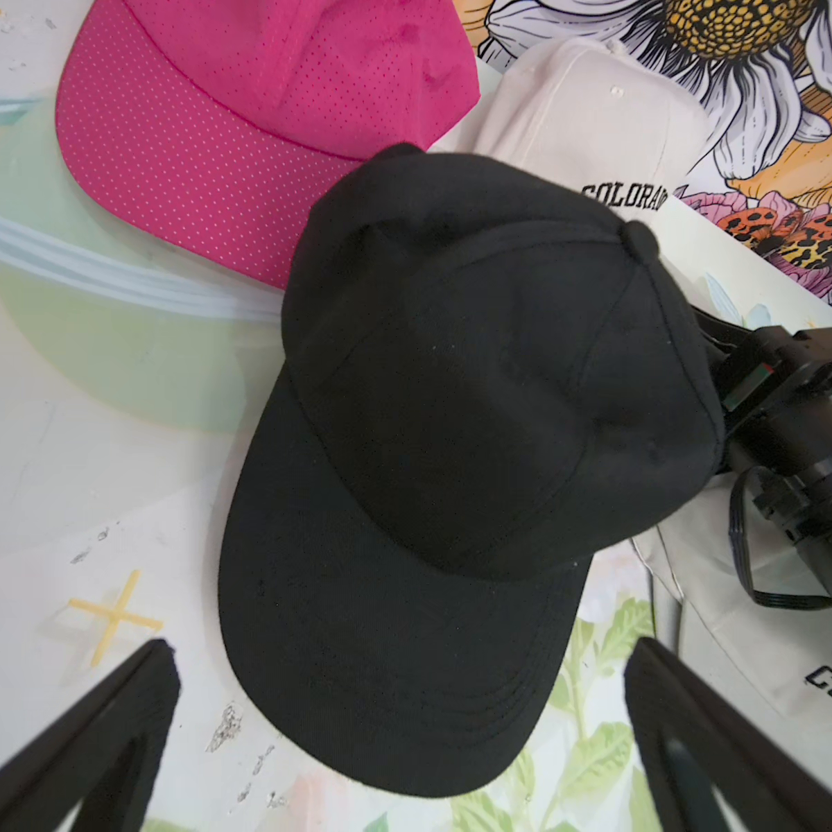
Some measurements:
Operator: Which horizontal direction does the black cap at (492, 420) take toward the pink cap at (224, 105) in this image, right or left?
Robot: left
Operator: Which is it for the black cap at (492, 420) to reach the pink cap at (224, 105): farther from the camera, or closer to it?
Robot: farther
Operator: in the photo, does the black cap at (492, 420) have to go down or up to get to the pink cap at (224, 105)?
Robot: up
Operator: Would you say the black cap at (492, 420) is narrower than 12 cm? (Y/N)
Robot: N
